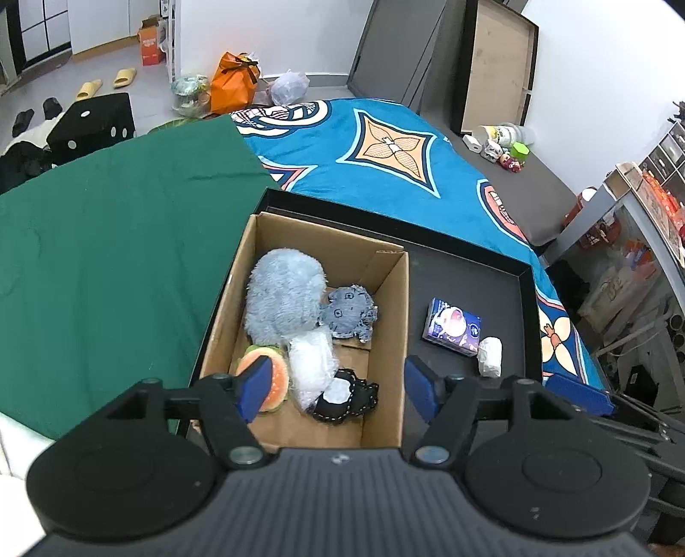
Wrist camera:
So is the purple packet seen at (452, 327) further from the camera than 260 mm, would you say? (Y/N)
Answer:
Y.
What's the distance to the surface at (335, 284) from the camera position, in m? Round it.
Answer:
0.37 m.
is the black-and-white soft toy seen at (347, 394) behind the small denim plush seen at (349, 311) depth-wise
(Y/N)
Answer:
N.
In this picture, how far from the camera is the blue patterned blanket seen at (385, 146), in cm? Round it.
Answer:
56 cm.
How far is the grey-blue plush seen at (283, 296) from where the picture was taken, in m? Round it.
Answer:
0.27 m.
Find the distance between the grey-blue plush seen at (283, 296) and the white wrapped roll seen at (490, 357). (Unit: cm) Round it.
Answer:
25 cm.
